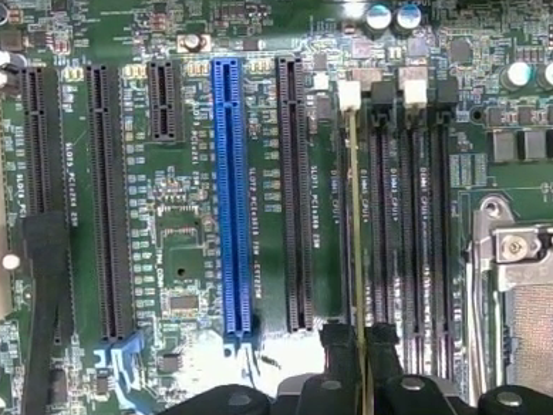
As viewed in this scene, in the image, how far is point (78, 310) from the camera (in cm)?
19.8

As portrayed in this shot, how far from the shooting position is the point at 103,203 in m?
0.193

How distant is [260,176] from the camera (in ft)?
0.622

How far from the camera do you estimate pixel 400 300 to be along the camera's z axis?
0.190 metres

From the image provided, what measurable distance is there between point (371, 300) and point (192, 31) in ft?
0.357

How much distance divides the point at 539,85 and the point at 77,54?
156 mm

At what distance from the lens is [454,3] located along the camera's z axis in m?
0.181

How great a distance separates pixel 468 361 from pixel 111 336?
0.121 meters

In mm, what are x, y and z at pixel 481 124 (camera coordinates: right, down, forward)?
(70, -28, 184)

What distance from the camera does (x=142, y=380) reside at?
0.200m

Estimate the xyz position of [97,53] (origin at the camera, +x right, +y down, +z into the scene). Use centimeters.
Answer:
(-5.9, -5.2, 18.9)

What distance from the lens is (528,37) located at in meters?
0.180

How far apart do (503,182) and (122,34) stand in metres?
0.138

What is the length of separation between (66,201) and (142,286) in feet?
0.126

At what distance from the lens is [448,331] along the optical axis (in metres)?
0.190

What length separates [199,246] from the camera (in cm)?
19.4

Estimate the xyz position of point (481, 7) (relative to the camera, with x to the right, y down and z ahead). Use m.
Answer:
(0.069, -0.068, 0.180)
